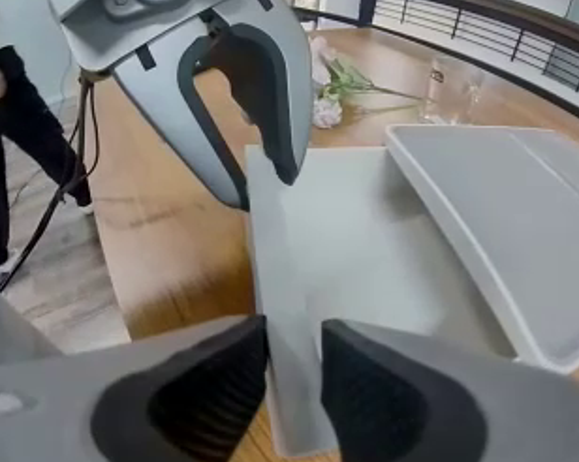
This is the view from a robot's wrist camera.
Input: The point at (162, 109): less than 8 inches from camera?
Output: yes
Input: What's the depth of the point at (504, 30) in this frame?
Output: 143.7 inches
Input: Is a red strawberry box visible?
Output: no
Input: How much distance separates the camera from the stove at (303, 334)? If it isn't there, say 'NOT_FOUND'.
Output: NOT_FOUND
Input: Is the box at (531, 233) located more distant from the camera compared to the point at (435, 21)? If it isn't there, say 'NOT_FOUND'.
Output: no
